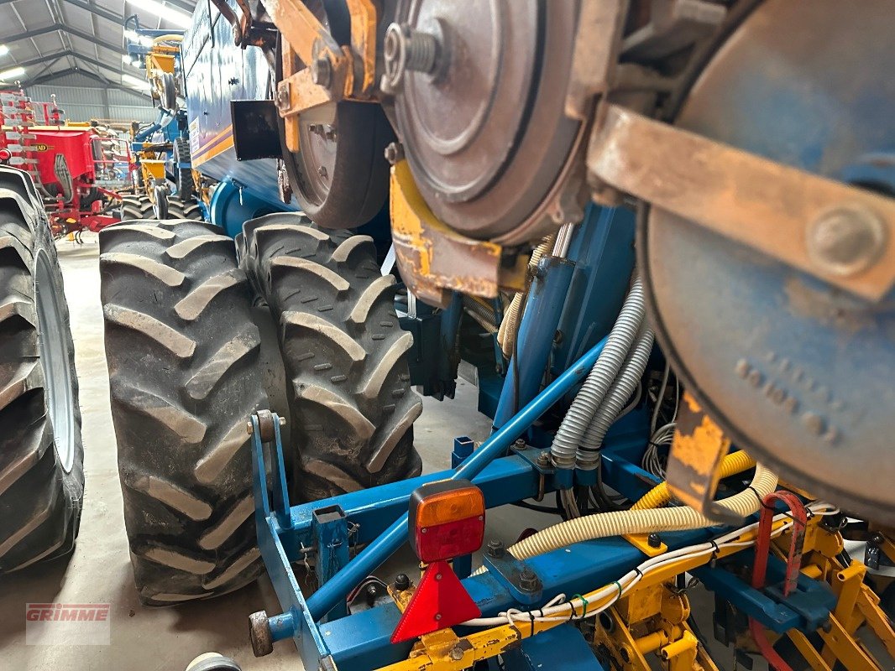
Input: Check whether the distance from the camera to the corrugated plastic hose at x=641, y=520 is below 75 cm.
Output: no
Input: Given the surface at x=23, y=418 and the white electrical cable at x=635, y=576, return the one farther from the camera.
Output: The surface at x=23, y=418 sits farther back.
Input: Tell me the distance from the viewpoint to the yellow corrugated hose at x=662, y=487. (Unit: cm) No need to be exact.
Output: Somewhere near 144 cm.
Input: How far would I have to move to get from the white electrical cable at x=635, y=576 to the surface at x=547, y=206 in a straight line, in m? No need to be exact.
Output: Looks like 0.75 m.
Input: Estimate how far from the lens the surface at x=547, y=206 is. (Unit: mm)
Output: Roughly 769 mm from the viewpoint.
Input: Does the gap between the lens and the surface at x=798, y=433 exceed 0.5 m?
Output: yes
